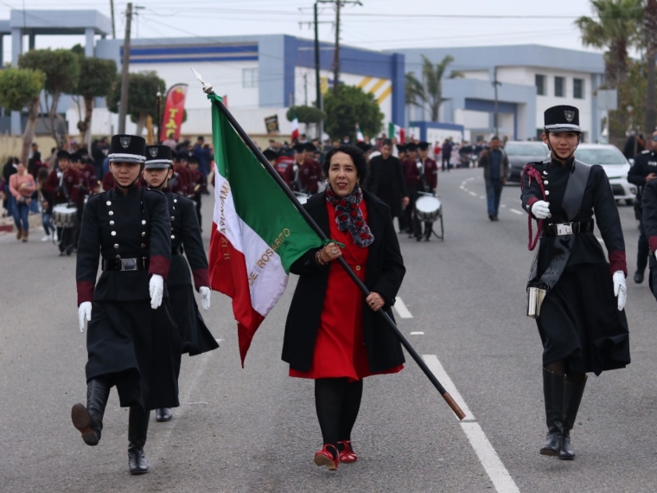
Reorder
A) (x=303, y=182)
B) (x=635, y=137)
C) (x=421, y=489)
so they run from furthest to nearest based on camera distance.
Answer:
(x=635, y=137)
(x=303, y=182)
(x=421, y=489)

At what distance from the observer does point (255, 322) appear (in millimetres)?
7082

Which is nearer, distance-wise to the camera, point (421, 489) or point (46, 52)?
point (421, 489)

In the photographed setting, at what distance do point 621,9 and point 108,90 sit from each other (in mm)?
23288

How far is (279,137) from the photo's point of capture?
69061 mm

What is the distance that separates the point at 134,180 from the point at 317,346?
1.47 metres

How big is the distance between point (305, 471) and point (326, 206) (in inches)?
58.2

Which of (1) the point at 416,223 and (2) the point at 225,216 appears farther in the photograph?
(1) the point at 416,223

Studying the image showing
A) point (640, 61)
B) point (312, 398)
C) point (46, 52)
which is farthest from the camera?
point (640, 61)

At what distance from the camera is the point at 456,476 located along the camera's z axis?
675cm

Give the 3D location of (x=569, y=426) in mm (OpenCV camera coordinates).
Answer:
(1365, 1022, 7091)

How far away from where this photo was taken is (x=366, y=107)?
76.1 meters

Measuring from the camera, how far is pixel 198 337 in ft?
28.2

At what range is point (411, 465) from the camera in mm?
7024

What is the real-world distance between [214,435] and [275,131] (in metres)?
53.3

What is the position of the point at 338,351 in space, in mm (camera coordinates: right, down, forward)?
(54, 574, 6836)

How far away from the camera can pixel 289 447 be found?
7535mm

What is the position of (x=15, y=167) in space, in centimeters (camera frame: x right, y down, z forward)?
(-723, -183, 2892)

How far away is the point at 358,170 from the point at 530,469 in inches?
74.6

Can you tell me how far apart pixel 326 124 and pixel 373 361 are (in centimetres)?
6880

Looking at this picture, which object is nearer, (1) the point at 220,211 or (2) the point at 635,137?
(1) the point at 220,211

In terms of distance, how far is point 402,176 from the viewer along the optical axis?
21610 mm

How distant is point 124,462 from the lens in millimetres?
7265
